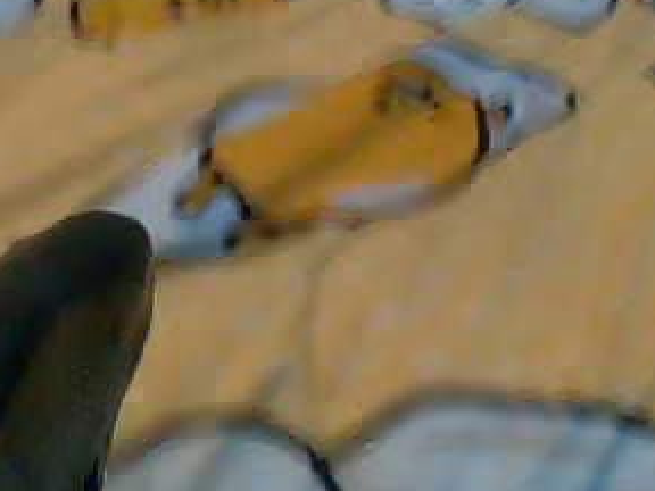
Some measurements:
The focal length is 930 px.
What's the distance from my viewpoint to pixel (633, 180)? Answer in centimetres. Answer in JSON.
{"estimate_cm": 42.8}
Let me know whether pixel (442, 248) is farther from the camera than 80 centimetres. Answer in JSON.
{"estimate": false}
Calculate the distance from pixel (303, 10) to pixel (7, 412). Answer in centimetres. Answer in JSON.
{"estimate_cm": 52.9}
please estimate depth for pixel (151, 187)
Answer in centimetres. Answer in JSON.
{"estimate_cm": 39.1}
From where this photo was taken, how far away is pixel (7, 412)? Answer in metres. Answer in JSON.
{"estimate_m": 0.067}
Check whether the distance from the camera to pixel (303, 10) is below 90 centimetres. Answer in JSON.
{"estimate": true}
